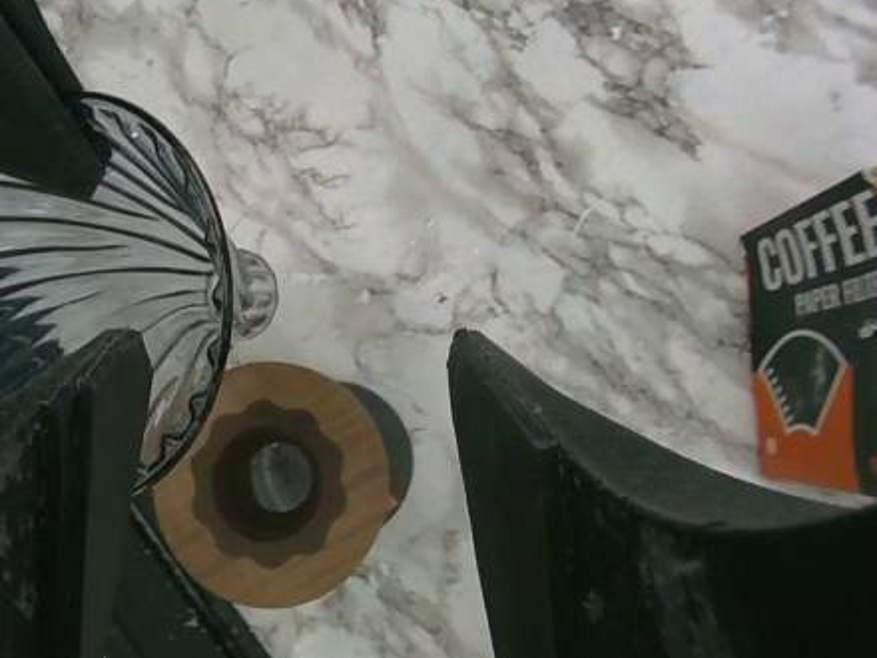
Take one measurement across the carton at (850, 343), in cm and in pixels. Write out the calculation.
True size ≈ 13.4 cm
Opposite edges: (850, 178), (850, 491)
Apparent size = 491 - 178 = 313 px
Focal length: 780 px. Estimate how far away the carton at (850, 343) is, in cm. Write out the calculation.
Depth = focal length · true size / apparent size = 780 · 13.4 / 313 = 33.4 cm
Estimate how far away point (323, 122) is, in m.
0.51
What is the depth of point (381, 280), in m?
0.48
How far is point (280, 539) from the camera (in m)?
0.32
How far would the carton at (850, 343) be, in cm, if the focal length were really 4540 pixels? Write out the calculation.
Depth = focal length · true size / apparent size = 4540 · 13.4 / 313 = 194.4 cm
